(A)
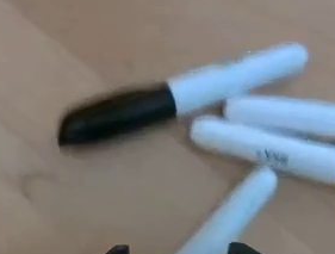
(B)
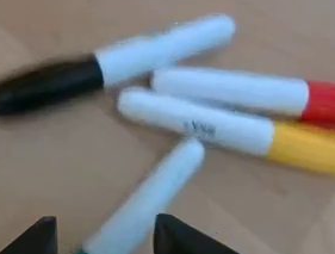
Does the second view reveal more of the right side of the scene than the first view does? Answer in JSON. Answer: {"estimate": "yes"}
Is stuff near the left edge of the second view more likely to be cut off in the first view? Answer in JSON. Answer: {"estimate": "no"}
